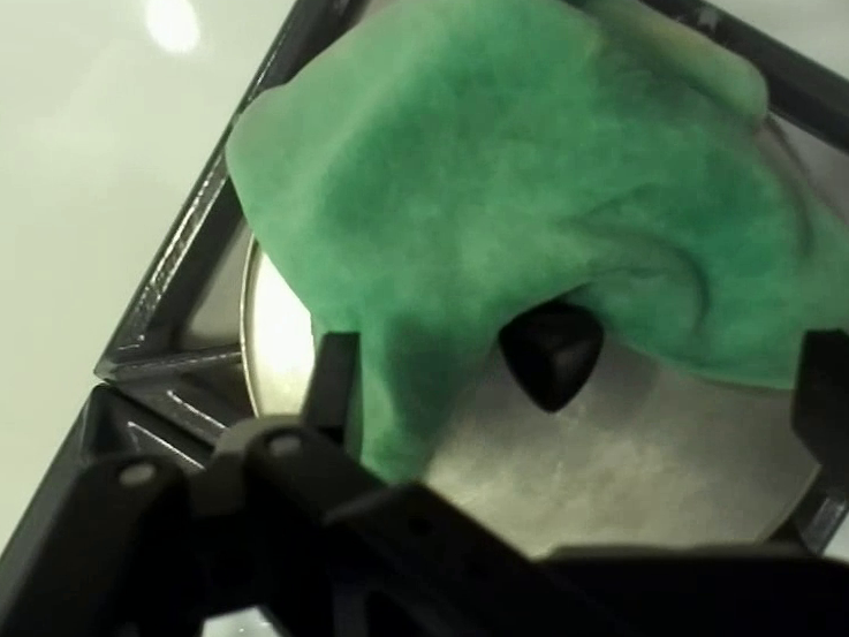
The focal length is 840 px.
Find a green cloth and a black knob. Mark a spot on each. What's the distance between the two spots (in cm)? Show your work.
Green cloth: at (513, 149), depth ≈ 18.0 cm
Black knob: at (553, 358), depth ≈ 18.0 cm
Gap in the image plane ≈ 4.6 cm
Depth gap = 18.0 - 18.0 = 0.0 cm
Straight-line distance = √(gap in the image plane² + depth gap²) = √(4.6² + 0.0²) = 4.6 cm
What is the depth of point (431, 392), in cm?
18.4
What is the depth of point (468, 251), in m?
0.179
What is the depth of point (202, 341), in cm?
32.5
